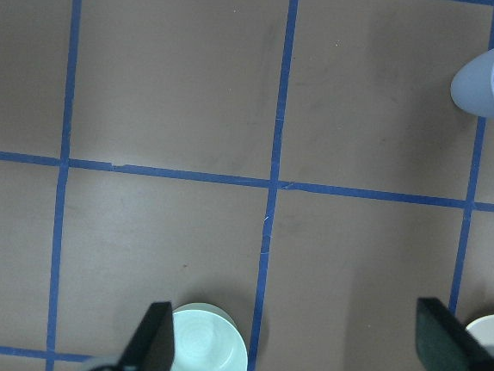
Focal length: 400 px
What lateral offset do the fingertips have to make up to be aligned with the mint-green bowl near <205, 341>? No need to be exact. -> Taken left-right from the claw, the mint-green bowl near <205, 341> is located 8 cm to the left.
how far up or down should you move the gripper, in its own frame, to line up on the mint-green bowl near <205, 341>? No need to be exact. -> For the arm to point straight at the mint-green bowl near <205, 341>, its up/down shift in the gripper's own frame is 19 cm down.
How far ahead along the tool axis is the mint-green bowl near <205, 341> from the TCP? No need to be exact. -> Along where the gripper points, the separation between its tips and the mint-green bowl near <205, 341> is 31 cm.
